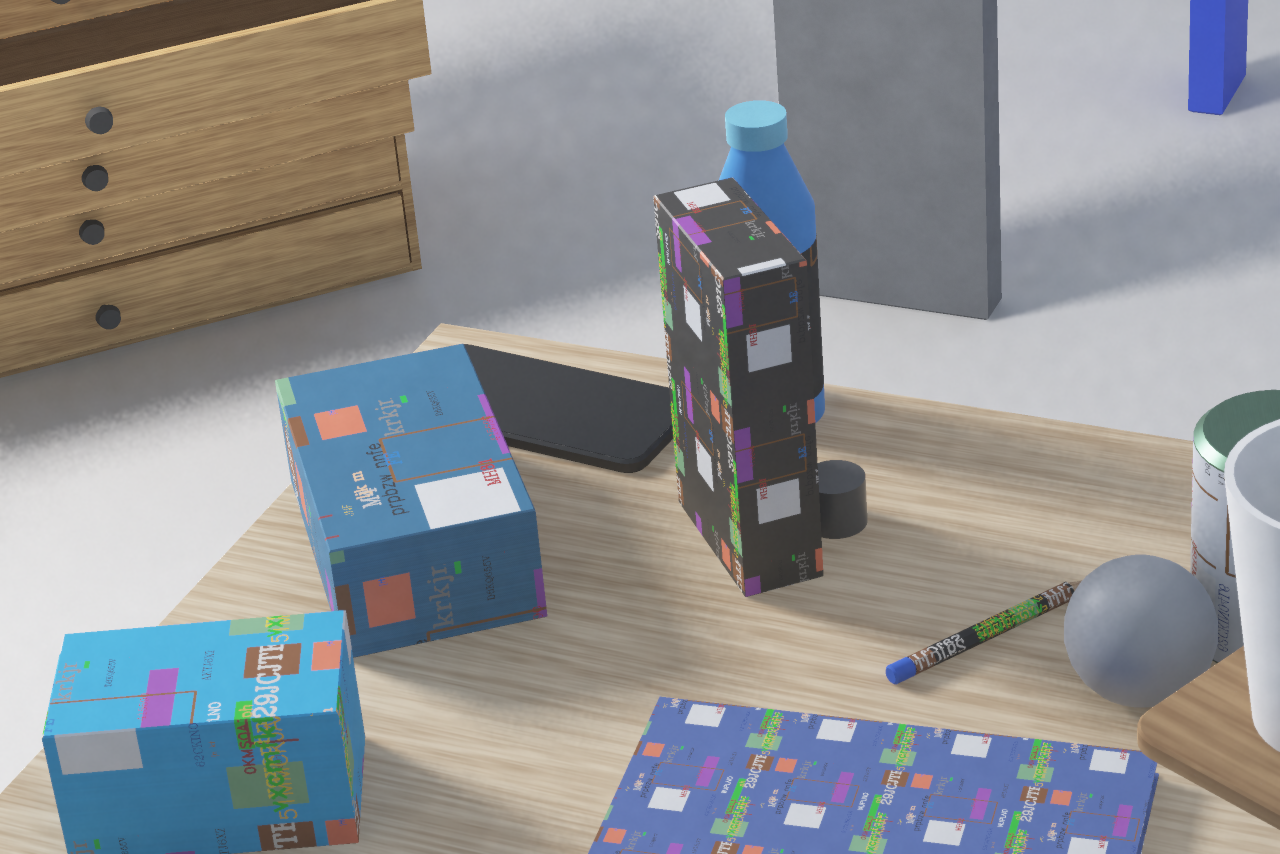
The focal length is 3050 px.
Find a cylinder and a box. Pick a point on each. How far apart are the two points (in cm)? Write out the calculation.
Cylinder: at (842, 499), depth ≈ 145.7 cm
Box: at (207, 737), depth ≈ 126.6 cm
Difference in the image plane ≈ 29.2 cm
Depth difference = 145.7 − 126.6 = 19.1 cm
Straight-line distance = √(difference in the image plane² + depth difference²) = √(29.2² + 19.1²) = 34.9 cm
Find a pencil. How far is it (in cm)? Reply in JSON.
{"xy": [980, 632], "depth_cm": 138.2}
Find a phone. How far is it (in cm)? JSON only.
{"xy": [574, 410], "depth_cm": 157.2}
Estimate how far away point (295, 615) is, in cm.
132.4
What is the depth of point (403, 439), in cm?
146.0
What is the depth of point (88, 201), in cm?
316.9
